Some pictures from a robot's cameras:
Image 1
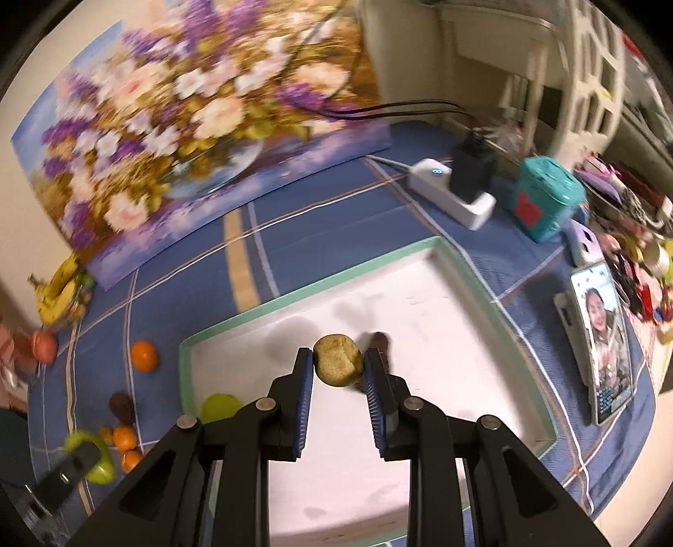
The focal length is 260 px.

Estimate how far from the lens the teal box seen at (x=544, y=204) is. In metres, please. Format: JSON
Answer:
{"result_m": 0.208}
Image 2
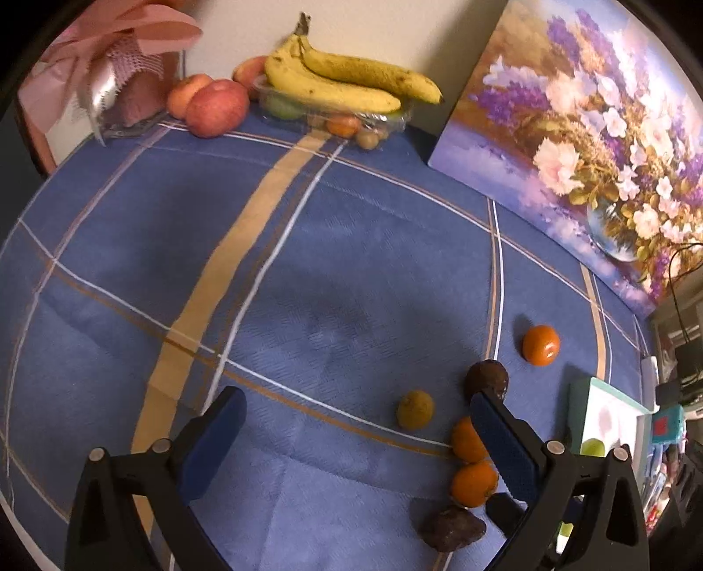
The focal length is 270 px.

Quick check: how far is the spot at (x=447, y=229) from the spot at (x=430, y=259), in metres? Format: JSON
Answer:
{"result_m": 0.047}
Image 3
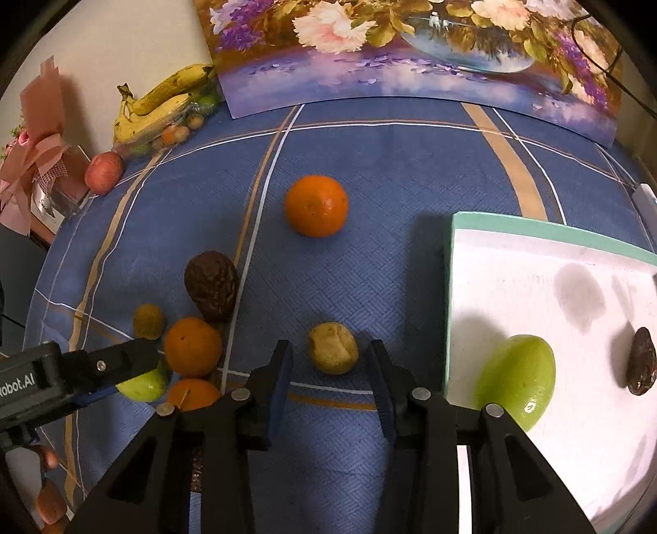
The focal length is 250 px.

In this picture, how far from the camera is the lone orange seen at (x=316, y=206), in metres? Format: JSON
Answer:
{"result_m": 0.137}
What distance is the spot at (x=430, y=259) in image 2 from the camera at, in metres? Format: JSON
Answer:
{"result_m": 0.227}
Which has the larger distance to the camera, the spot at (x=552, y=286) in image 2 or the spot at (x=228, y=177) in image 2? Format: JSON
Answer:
{"result": "spot at (x=552, y=286) in image 2"}
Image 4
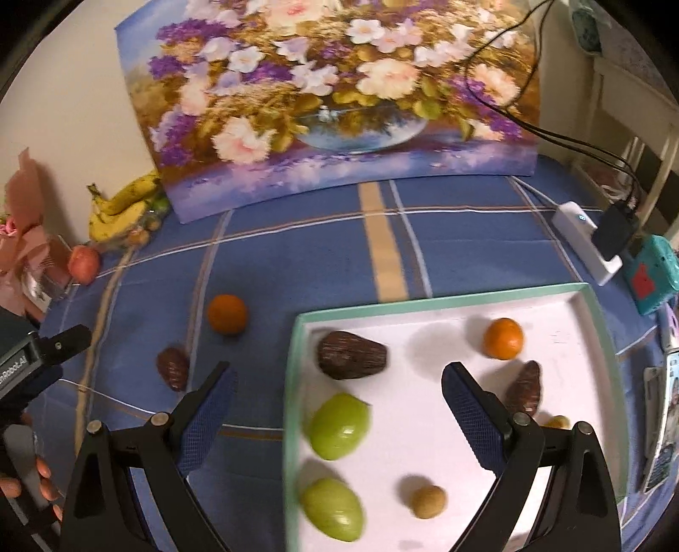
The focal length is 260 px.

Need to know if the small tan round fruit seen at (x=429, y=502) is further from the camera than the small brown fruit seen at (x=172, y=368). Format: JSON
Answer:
{"result": false}
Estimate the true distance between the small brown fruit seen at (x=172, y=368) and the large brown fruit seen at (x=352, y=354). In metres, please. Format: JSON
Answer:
{"result_m": 0.170}
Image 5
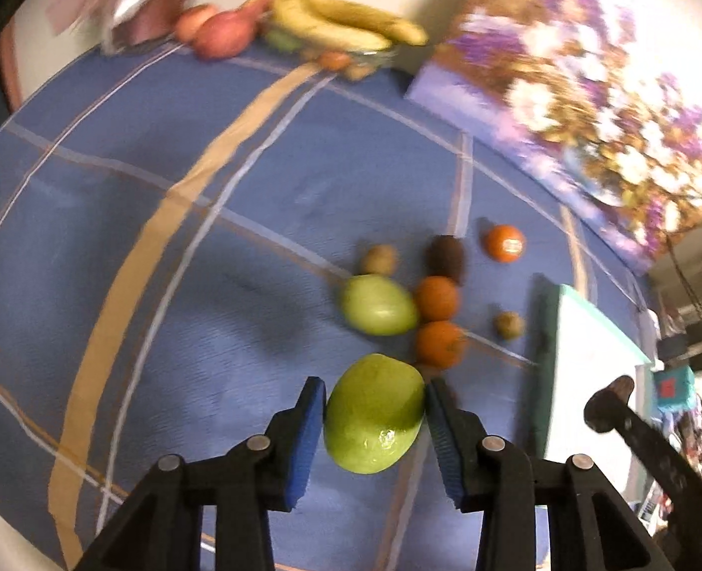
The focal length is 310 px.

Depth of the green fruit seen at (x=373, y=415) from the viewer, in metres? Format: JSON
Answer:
{"result_m": 0.102}
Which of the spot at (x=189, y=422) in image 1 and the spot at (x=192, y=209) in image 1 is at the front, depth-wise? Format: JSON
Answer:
{"result": "spot at (x=189, y=422) in image 1"}
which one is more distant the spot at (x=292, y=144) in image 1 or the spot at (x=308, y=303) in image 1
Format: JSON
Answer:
{"result": "spot at (x=292, y=144) in image 1"}
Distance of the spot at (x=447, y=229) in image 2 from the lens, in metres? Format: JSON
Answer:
{"result_m": 0.247}
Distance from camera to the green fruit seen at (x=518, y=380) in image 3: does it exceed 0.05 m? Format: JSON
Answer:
{"result": true}
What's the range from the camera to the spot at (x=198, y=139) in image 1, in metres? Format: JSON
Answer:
{"result_m": 0.277}
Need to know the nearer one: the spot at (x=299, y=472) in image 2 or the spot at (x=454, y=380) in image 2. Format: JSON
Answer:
{"result": "spot at (x=299, y=472) in image 2"}
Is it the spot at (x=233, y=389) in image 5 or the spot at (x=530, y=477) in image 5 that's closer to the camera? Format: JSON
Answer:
{"result": "spot at (x=530, y=477) in image 5"}
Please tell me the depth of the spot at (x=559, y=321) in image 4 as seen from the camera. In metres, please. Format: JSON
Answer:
{"result_m": 0.186}
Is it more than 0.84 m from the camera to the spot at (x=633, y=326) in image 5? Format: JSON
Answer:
{"result": false}
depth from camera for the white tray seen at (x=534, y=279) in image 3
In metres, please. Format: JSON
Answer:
{"result_m": 0.117}
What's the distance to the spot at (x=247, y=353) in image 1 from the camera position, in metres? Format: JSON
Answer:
{"result_m": 0.242}
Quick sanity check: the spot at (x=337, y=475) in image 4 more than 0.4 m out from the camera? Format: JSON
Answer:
{"result": false}
